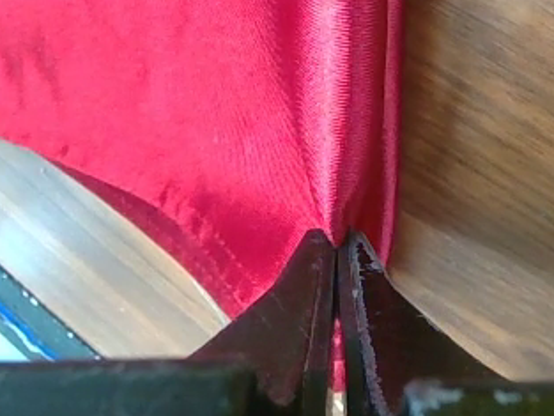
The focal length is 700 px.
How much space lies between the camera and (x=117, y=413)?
1.34 inches

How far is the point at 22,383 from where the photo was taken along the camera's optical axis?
0.035 meters

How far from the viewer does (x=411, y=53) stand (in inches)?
4.96

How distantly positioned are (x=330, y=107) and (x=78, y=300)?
27.5 centimetres

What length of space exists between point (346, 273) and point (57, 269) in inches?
10.85

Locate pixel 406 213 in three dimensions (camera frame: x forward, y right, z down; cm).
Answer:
(15.5, 2.9, 0.1)

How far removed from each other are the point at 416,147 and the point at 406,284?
0.044 m

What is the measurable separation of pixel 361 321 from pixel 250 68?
7.6 cm

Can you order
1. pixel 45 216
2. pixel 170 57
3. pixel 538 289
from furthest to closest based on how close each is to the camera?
pixel 45 216 → pixel 170 57 → pixel 538 289

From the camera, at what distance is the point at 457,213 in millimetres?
144

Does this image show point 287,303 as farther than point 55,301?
No

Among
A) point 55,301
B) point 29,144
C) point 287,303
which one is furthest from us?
point 55,301

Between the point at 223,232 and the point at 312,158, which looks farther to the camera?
the point at 223,232

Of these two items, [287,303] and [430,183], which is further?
[430,183]

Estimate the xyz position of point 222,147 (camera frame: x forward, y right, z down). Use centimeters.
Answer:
(17.6, -1.3, -1.5)

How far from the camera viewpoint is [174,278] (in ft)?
0.882

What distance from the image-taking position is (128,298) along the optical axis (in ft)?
1.042

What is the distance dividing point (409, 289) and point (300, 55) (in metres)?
0.068

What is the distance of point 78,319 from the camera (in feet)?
1.302

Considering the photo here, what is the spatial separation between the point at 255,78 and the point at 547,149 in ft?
0.214

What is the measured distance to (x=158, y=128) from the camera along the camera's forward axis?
190 millimetres

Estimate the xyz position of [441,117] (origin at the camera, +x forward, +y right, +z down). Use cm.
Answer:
(13.1, 3.2, -1.7)

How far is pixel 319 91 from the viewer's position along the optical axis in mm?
132
